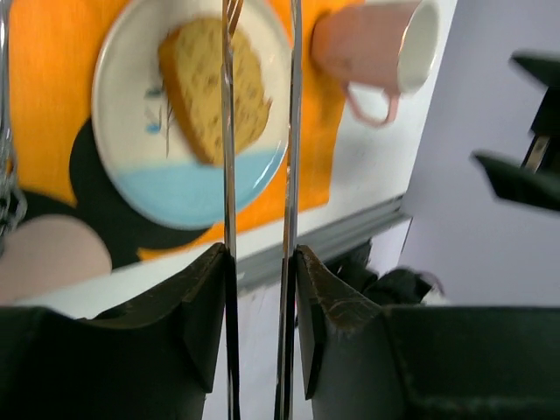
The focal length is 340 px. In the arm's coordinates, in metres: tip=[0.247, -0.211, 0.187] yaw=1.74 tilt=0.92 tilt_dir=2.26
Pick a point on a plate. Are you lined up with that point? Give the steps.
Plate: at (150, 165)
Going straight down, the gripper lands at: (95, 165)
Offset right in the image ≈ 0.040 m
Offset up in the image ≈ -0.009 m
Image right, in the arm's axes = (cos(yaw), sin(yaw)) = (cos(1.74), sin(1.74)) = (-0.168, 0.986)
Image up, in the arm's axes = (-sin(yaw), cos(yaw)) = (-0.986, -0.168)
Move = offset right × image right + offset up × image up = 0.040 × (-0.168, 0.986) + (-0.009) × (-0.986, -0.168) = (0.002, 0.041) m
Goal = tip + move = (0.247, -0.211) + (0.002, 0.041) = (0.249, -0.170) m
Distance to move = √(0.002² + 0.041²) = 0.041 m
Lined up (within 0.02 m)? 0.041 ≥ 0.02, so no
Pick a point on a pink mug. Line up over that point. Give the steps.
Pink mug: at (378, 45)
Going straight down, the gripper lands at: (95, 165)
Offset right in the image ≈ 0.229 m
Offset up in the image ≈ 0.076 m
Image right, in the arm's axes = (cos(yaw), sin(yaw)) = (cos(1.74), sin(1.74)) = (-0.168, 0.986)
Image up, in the arm's axes = (-sin(yaw), cos(yaw)) = (-0.986, -0.168)
Move = offset right × image right + offset up × image up = 0.229 × (-0.168, 0.986) + 0.076 × (-0.986, -0.168) = (-0.113, 0.213) m
Goal = tip + move = (0.247, -0.211) + (-0.113, 0.213) = (0.134, 0.002) m
Distance to move = √((-0.113)² + 0.213²) = 0.241 m
Lined up before the move (within 0.02 m)? 0.241 ≥ 0.02, so no
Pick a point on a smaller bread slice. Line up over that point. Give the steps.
Smaller bread slice: at (189, 52)
Going straight down, the gripper lands at: (95, 165)
Offset right in the image ≈ 0.068 m
Offset up in the image ≈ 0.074 m
Image right, in the arm's axes = (cos(yaw), sin(yaw)) = (cos(1.74), sin(1.74)) = (-0.168, 0.986)
Image up, in the arm's axes = (-sin(yaw), cos(yaw)) = (-0.986, -0.168)
Move = offset right × image right + offset up × image up = 0.068 × (-0.168, 0.986) + 0.074 × (-0.986, -0.168) = (-0.084, 0.055) m
Goal = tip + move = (0.247, -0.211) + (-0.084, 0.055) = (0.163, -0.156) m
Distance to move = √((-0.084)² + 0.055²) = 0.100 m
Lined up before the move (within 0.02 m)? 0.100 ≥ 0.02, so no
